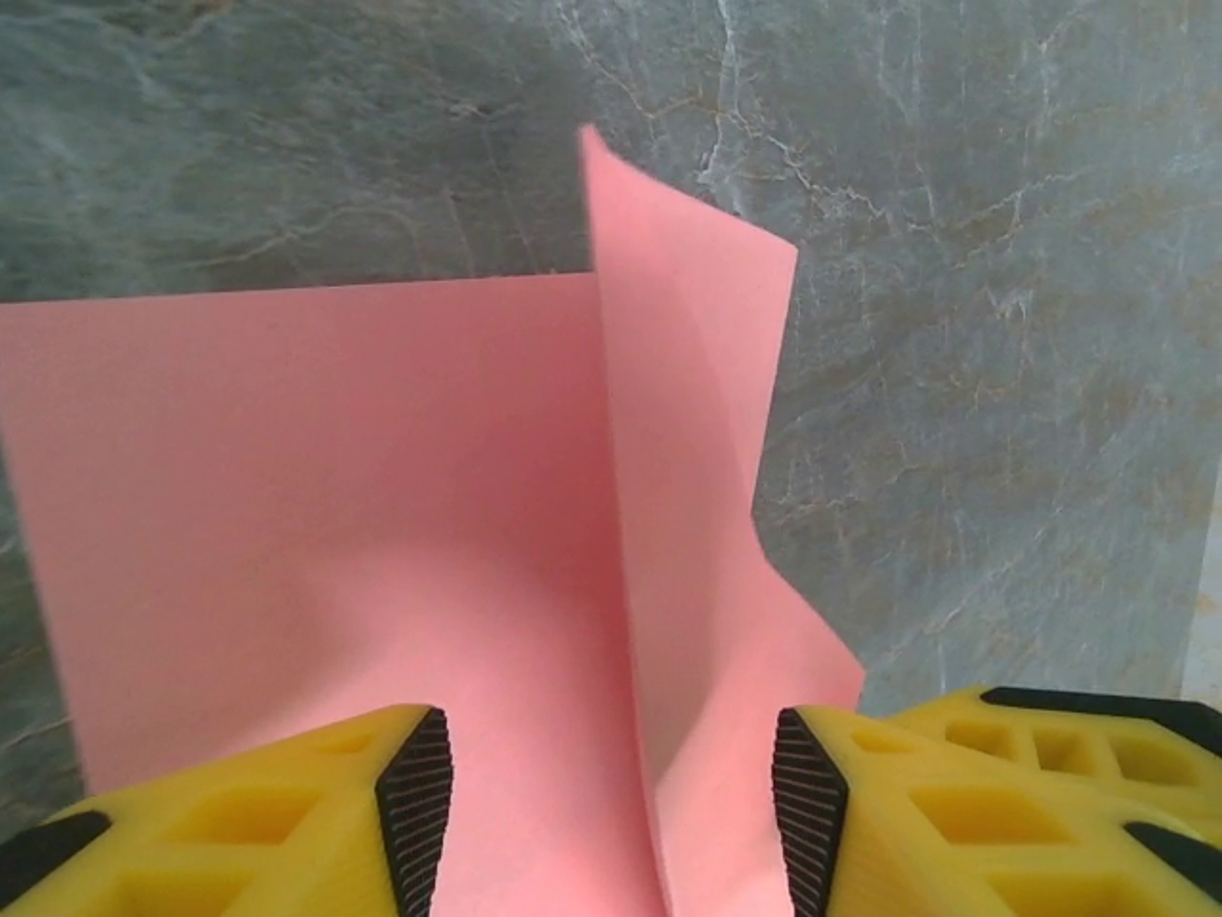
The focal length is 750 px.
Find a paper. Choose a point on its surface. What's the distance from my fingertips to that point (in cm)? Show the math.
Where the fingertips would meet: pixel (611, 738), depth: about 9.4 cm
Paper: pixel (312, 507), depth: about 9.8 cm
Ahead = object depth - fingertip depth = 9.8 - 9.4 = 0.4 cm
Right of the fingertips: about -3.9 cm
Down from the fingertips: about -2.9 cm
Distance = sqrt(ahead^2 + right^2 + down^2) = sqrt(0.4^2 + (-3.9)^2 + (-2.9)^2) = 4.9 cm
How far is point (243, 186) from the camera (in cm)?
8.7
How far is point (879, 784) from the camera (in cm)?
6.9
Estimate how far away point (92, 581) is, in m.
0.08
